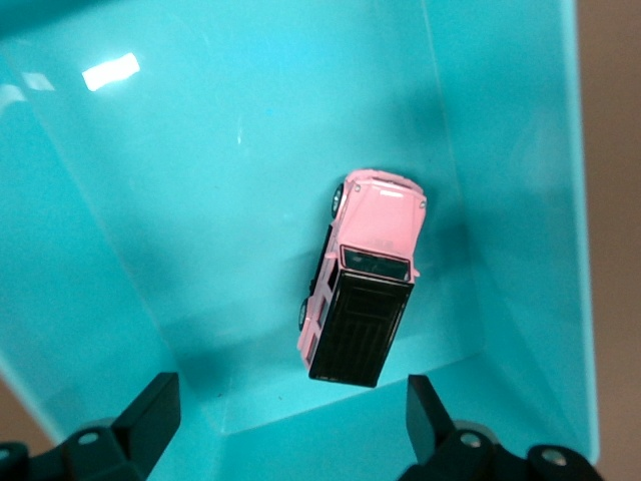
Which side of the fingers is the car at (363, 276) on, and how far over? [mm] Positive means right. 31
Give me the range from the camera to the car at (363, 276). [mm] 191
